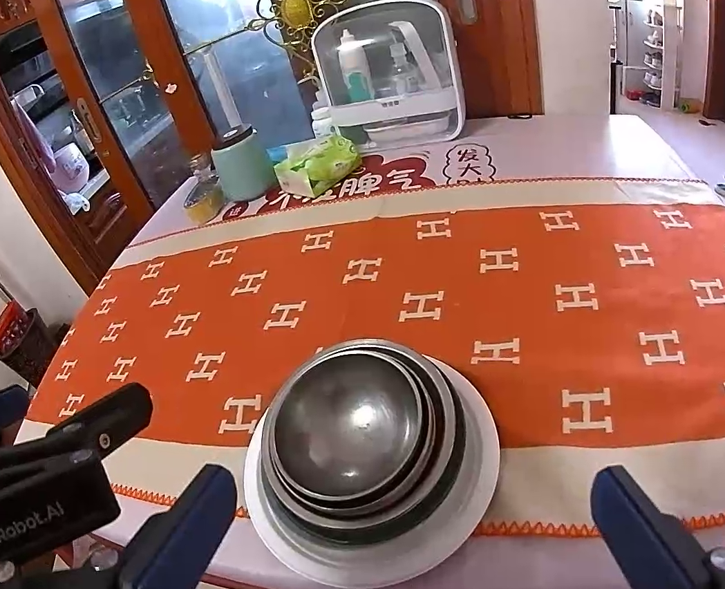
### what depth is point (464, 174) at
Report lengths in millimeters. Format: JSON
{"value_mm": 674}

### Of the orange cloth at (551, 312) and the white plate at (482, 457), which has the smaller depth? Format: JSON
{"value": "white plate"}

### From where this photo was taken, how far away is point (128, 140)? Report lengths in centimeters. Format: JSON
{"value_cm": 109.3}

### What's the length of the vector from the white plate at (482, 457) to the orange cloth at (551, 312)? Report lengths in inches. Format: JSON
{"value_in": 7.4}

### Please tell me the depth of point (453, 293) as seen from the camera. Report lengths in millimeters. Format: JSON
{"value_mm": 476}

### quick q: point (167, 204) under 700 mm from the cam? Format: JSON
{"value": false}

